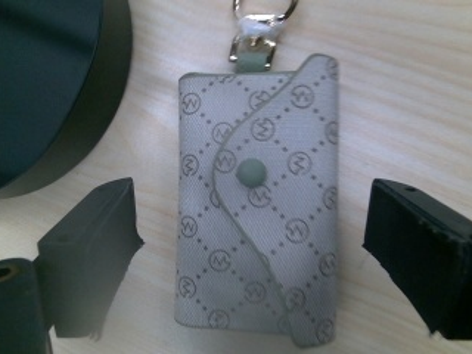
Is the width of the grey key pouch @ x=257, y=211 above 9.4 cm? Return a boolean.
False
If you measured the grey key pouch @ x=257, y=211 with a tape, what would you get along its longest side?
9.8 cm.
